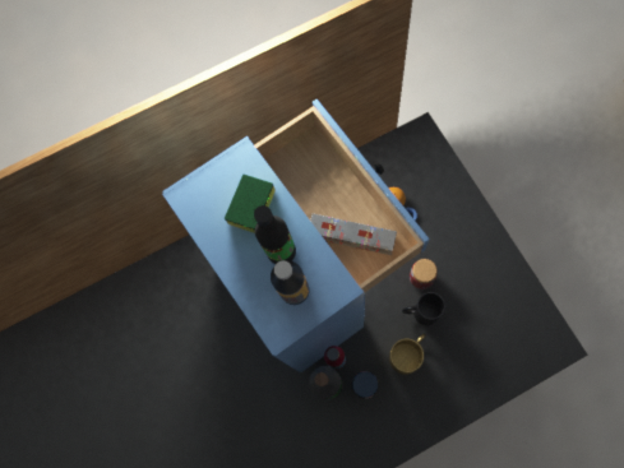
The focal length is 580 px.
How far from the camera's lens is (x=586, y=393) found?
6.809ft

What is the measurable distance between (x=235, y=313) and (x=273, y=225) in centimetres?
72.0

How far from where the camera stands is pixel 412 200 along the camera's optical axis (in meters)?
1.710

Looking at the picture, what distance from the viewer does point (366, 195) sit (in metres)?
1.303

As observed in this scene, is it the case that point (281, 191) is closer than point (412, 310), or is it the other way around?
point (281, 191)

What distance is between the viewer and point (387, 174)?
1.743 metres

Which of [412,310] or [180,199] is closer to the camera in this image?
[180,199]

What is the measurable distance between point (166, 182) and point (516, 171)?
4.650 ft

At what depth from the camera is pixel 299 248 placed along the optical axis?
3.877 feet

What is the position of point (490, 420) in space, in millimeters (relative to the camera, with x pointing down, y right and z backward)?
(690, 660, -2078)

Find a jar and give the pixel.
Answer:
(365,384)

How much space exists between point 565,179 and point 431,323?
1152 millimetres

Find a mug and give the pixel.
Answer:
(406, 356)

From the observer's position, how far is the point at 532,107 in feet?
7.996

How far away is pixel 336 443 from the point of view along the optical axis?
5.005 feet

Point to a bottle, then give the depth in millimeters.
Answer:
(290, 282), 1011 millimeters

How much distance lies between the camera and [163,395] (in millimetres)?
1603

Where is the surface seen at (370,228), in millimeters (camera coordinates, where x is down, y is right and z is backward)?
(-11, 127, -1239)

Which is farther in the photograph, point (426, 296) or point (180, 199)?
point (426, 296)

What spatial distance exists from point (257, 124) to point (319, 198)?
49.9cm
